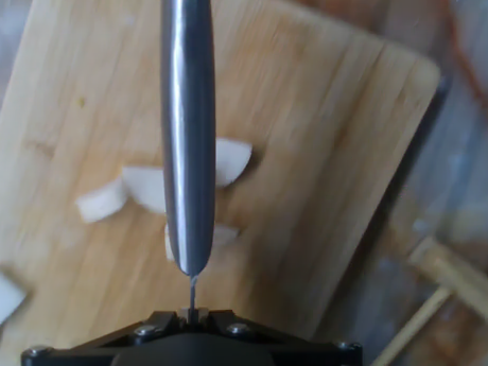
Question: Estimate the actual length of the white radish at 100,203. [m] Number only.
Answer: 0.031

